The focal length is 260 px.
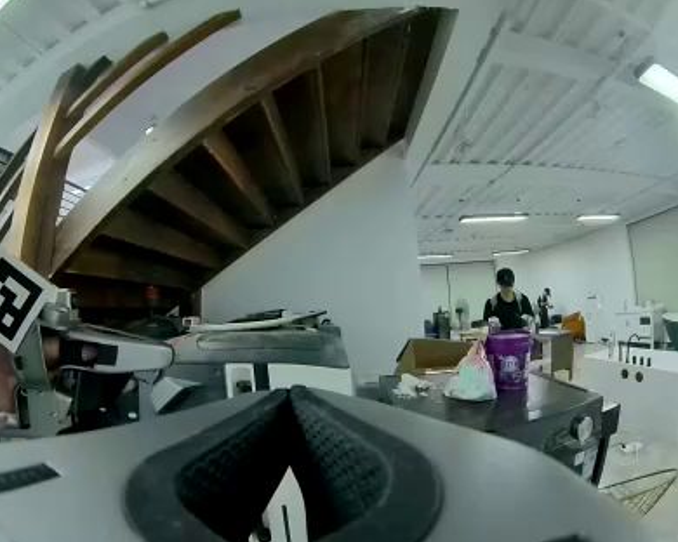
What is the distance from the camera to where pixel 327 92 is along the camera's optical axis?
118.9 cm

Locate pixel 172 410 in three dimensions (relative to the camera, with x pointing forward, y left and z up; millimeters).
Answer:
(553, 418, -372)

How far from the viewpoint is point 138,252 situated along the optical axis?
1.190 m

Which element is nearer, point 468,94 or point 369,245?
point 468,94

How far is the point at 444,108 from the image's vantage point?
1.528 meters

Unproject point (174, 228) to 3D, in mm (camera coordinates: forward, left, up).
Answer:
(1272, 906, 239)

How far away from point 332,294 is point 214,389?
1348 mm

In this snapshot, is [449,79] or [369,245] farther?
[369,245]

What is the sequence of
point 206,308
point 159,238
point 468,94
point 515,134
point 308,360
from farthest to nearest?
point 515,134
point 206,308
point 468,94
point 159,238
point 308,360

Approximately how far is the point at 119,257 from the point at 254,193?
0.833 metres

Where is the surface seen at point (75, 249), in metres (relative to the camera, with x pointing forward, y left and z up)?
(0.703, 0.994, 0.080)

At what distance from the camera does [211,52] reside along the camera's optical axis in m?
0.858

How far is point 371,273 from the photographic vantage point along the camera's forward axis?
196.6 centimetres

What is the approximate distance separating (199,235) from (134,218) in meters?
0.538

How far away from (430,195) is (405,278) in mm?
1990

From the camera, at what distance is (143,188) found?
0.757 metres

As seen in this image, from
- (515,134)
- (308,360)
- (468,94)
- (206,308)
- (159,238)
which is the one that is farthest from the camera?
(515,134)

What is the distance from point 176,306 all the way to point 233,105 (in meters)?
1.685

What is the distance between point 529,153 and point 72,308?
138.20 inches

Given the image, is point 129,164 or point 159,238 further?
point 159,238

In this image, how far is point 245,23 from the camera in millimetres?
779

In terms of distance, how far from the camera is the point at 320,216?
1.964 m

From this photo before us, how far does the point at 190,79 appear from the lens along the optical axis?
0.955 m
